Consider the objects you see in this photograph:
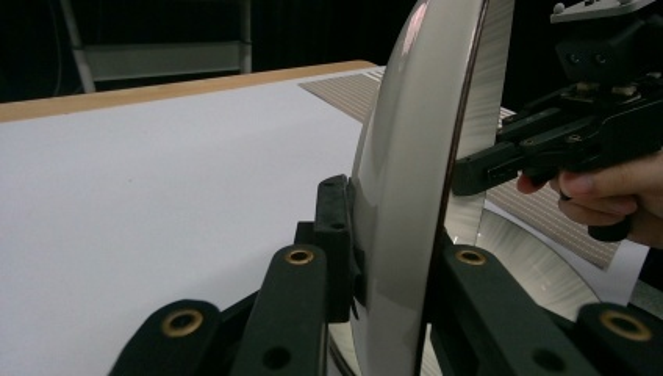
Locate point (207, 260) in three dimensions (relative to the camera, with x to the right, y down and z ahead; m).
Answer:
(-0.089, 0.052, 0.242)

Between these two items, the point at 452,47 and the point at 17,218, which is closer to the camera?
the point at 452,47

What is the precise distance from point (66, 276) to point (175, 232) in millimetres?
70

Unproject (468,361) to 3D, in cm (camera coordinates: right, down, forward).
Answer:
(2.5, 3.2, 6.2)

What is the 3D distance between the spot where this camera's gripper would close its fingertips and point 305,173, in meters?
0.239

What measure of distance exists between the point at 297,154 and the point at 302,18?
59.39 inches

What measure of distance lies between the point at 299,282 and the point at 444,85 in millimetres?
48

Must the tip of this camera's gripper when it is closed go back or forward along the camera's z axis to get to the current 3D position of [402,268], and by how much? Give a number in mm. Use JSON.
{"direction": "back", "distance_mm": 43}

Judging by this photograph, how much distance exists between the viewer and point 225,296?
0.724 feet

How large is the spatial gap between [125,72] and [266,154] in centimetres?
149.5

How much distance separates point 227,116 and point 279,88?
0.125 m

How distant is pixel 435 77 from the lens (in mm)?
68

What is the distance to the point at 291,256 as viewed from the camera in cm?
7.5

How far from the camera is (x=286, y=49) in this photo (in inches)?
73.15

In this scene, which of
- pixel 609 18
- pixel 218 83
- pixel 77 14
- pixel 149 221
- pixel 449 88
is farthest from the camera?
pixel 77 14

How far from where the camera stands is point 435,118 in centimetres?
6.8

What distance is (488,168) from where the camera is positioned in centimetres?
20.3

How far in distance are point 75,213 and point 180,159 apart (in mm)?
103

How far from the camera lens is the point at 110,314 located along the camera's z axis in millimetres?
200

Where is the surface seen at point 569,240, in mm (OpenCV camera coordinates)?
(227, 50, 321)

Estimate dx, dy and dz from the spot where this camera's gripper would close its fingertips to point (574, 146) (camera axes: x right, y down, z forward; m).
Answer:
(0.128, -0.031, 0.078)

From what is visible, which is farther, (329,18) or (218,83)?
(329,18)

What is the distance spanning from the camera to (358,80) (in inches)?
23.49

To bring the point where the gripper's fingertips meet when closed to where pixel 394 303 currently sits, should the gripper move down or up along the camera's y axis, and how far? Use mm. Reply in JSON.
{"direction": "down", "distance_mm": 17}

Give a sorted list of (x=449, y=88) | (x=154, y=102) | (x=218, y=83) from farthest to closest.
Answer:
(x=218, y=83)
(x=154, y=102)
(x=449, y=88)

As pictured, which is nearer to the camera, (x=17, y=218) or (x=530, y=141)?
(x=530, y=141)

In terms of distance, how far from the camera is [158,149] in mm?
344
